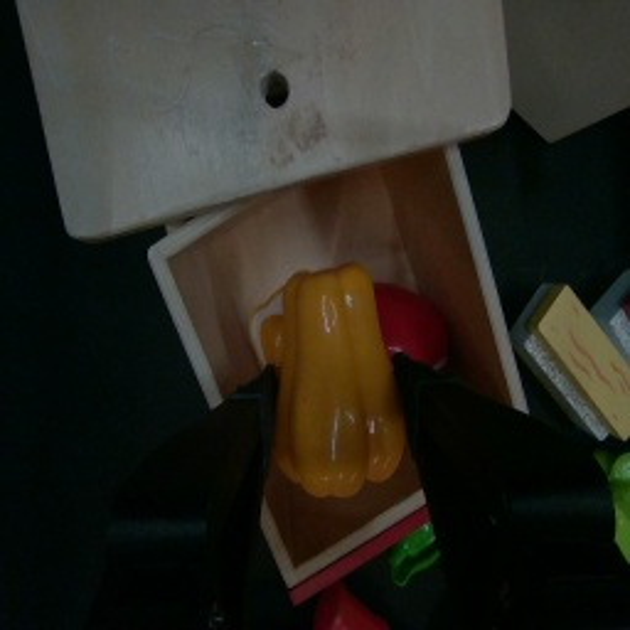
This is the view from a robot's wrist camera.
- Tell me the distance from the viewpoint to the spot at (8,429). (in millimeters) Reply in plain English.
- Seen from the camera, the spot at (8,429) lies at a depth of 228 mm.
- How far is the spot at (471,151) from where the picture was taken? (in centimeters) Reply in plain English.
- Along the camera's viewing axis, the spot at (471,151) is 22.9 cm out.
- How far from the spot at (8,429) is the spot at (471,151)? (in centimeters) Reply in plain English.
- The distance of the spot at (471,151) from the spot at (8,429) is about 30.3 cm.
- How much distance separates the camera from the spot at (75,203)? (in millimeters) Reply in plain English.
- The spot at (75,203) appears at a camera distance of 122 mm.
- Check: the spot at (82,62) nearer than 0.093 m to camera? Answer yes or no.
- no
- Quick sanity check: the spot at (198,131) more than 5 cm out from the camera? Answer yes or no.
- yes
